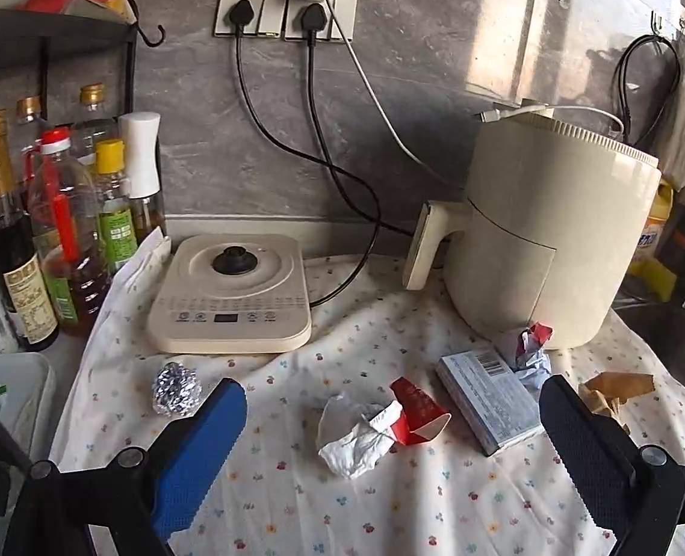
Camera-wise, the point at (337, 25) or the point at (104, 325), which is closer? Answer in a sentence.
The point at (104, 325) is closest.

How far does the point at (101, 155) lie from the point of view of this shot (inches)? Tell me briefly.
13.0 inches or so.

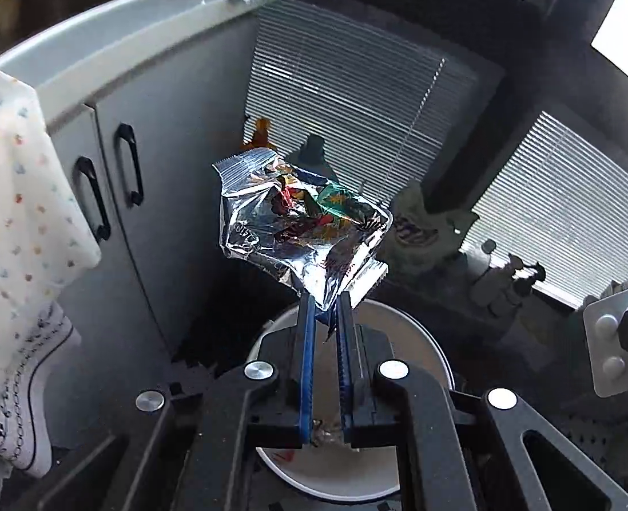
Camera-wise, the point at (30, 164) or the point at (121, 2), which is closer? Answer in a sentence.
The point at (30, 164) is closest.

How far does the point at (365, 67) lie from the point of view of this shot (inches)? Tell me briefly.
23.9 inches or so.

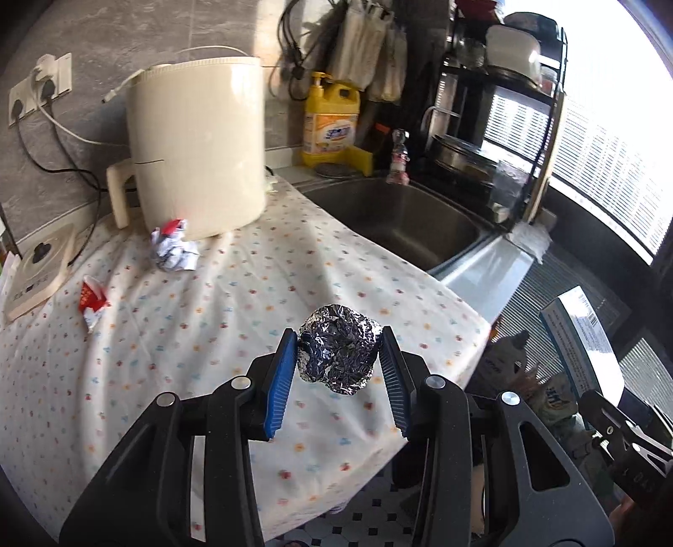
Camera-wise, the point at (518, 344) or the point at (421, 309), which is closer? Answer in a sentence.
The point at (421, 309) is closest.

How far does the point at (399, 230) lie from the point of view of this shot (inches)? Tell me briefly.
25.6 inches or so.

